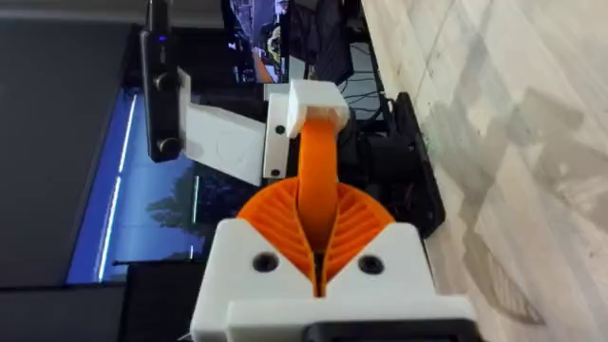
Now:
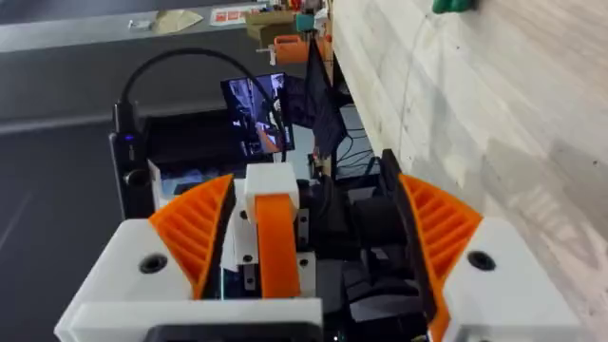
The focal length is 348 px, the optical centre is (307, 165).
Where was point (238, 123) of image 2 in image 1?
[234, 45]
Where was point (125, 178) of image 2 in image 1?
[156, 81]
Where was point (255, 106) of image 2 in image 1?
[253, 30]
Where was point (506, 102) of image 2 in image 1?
[557, 56]
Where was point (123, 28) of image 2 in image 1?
out of view
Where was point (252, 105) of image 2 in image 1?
[251, 29]
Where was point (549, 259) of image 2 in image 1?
[561, 207]
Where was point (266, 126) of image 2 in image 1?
[263, 54]
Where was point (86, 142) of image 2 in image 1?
[66, 42]
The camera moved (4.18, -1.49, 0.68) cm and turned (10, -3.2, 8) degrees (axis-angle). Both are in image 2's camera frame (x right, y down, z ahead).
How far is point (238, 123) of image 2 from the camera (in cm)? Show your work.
In image 1: (234, 45)
Lens distortion: small
Corrected for the turn = (234, 45) rotated by (-10, 3.2, -8) degrees = (246, 120)
Parallax in x = 246 - 238 = 8 px, too small to triangulate
Estimated depth ≈ 201.8 cm
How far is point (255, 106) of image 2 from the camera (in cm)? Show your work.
In image 1: (253, 30)
Lens distortion: small
Corrected for the turn = (253, 30) rotated by (-10, 3.2, -8) degrees = (262, 104)
Parallax in x = 262 - 255 = 7 px, too small to triangulate
Estimated depth ≈ 196.9 cm
